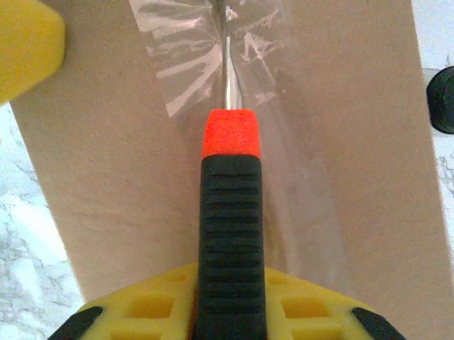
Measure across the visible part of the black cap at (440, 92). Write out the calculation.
True size: about 3.7 cm
Edges: (440, 71), (440, 131)
Size in the image = 131 - 71 = 60 px
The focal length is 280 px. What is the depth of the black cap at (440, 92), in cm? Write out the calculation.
Depth = focal length * true size / size in the image = 280 * 3.7 / 60 = 17.3 cm
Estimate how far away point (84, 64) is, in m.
0.084
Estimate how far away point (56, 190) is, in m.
0.090
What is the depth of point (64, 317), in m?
0.255
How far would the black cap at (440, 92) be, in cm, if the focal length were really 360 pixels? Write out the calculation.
Depth = focal length * true size / size in the image = 360 * 3.7 / 60 = 22.2 cm
